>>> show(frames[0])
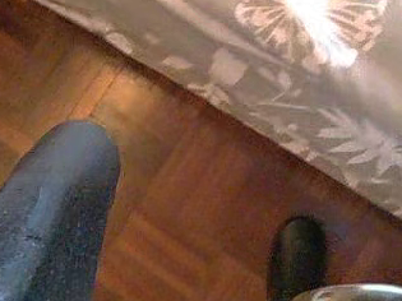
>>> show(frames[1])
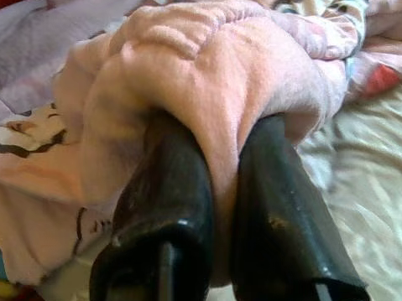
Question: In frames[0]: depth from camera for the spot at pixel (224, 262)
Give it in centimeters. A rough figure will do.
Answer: 68 cm

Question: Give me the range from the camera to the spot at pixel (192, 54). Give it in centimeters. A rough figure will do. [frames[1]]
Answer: 7 cm

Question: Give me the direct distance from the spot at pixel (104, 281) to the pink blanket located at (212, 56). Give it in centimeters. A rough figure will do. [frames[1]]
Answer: 5 cm

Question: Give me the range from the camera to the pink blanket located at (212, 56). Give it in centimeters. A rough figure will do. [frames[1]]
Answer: 7 cm

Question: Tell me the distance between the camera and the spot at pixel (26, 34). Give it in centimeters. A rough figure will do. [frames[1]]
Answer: 37 cm

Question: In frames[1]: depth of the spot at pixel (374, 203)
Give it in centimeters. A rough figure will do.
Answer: 35 cm

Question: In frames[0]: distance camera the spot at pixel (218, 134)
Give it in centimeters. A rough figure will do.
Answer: 68 cm

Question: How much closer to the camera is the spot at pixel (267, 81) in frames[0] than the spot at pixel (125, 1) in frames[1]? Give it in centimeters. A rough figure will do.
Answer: 10 cm

